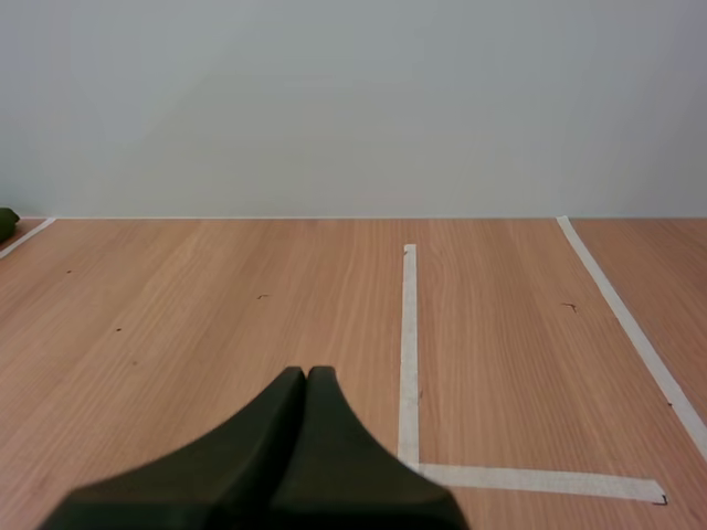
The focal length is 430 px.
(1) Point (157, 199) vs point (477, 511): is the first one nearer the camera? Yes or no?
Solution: no
